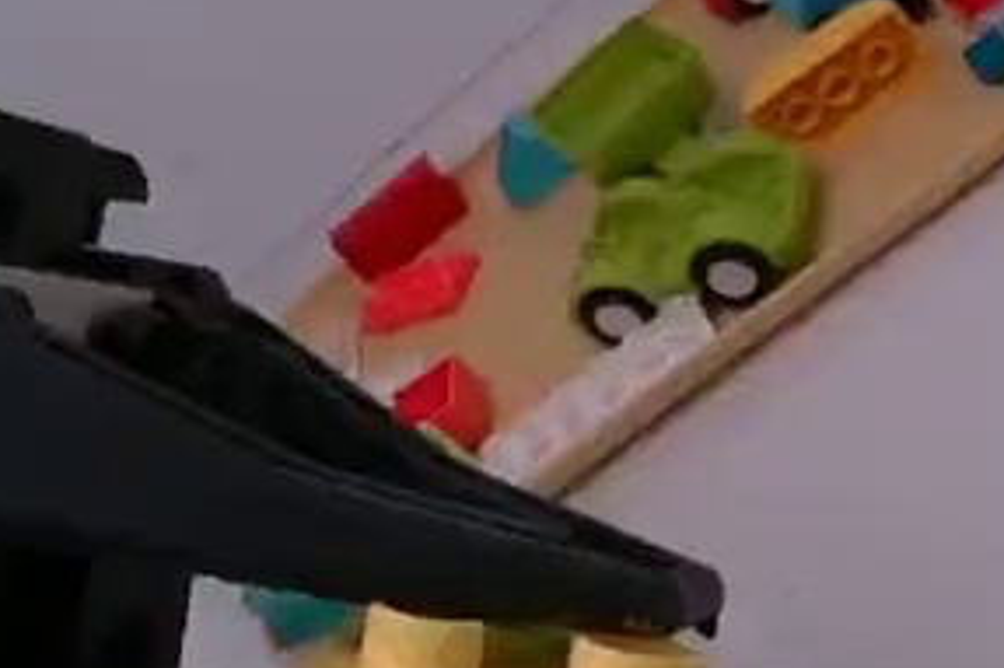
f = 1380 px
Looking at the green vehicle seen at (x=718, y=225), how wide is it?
8.6 cm
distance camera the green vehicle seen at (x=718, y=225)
45.8 cm
